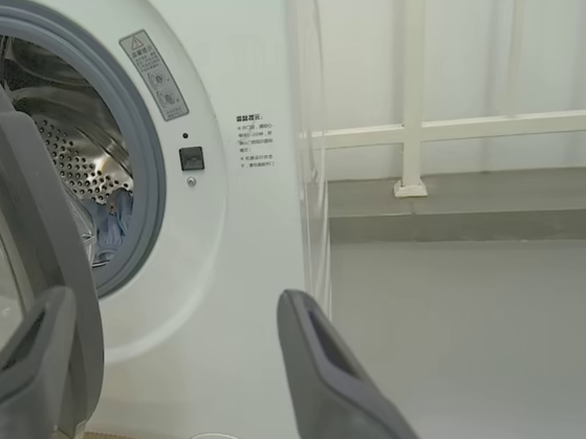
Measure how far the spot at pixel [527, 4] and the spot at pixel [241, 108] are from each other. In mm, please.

approximately 931 mm

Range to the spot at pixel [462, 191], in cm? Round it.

approximately 128 cm

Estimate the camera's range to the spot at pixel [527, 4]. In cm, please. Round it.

approximately 113 cm

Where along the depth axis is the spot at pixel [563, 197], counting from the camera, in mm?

approximately 1227 mm

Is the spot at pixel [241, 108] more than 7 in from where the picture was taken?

yes

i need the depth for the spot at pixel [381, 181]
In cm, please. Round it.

approximately 126 cm

